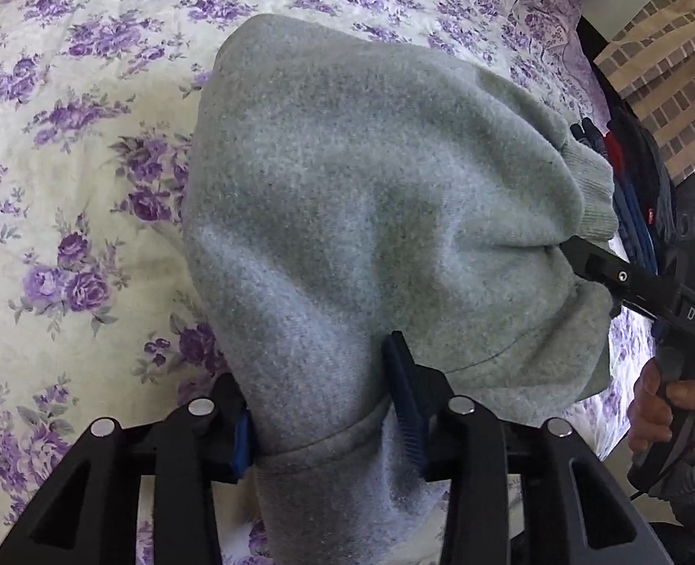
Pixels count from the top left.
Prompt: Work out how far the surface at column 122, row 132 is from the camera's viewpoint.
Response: The camera is 5.5 inches from the surface at column 122, row 132.

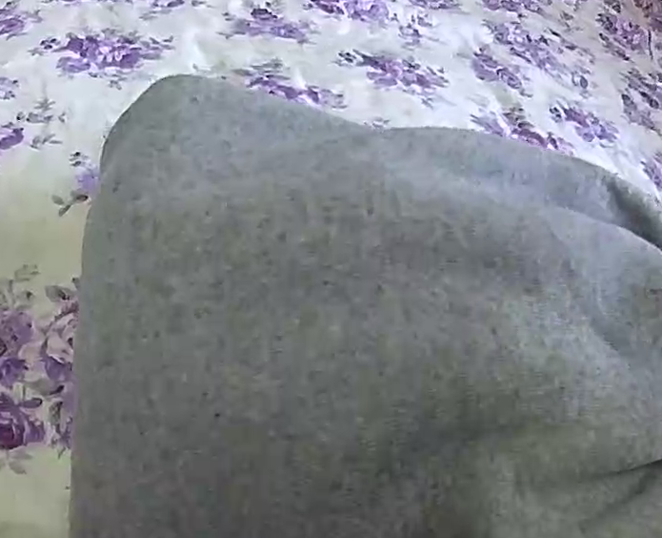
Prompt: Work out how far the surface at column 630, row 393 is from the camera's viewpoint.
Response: The camera is 4.9 inches from the surface at column 630, row 393.

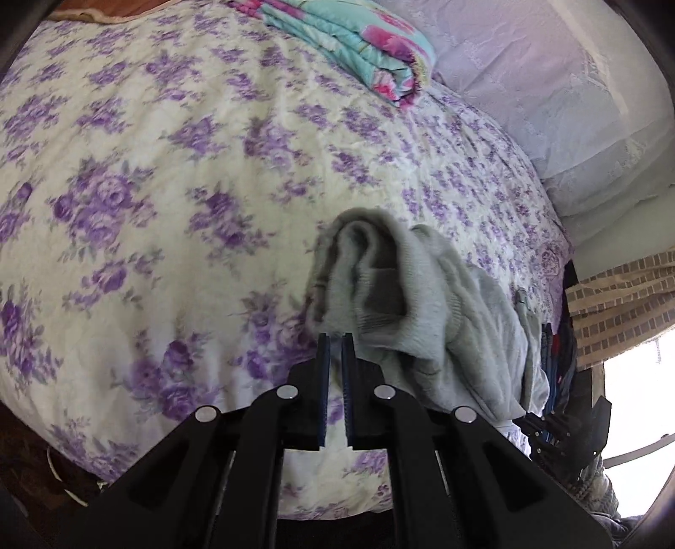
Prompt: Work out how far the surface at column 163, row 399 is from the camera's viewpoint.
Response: The camera is 3.9 inches from the surface at column 163, row 399.

